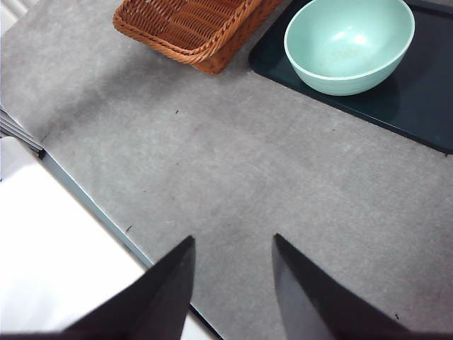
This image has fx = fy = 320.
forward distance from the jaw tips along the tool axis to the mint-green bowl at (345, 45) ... 289 millimetres.
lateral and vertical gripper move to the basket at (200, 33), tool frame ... Left 44 millimetres; up 87 millimetres.
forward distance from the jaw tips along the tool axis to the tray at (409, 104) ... 216 millimetres.
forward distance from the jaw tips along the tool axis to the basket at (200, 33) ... 386 millimetres.
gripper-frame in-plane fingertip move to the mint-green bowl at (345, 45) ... Right 129 millimetres; up 71 millimetres.
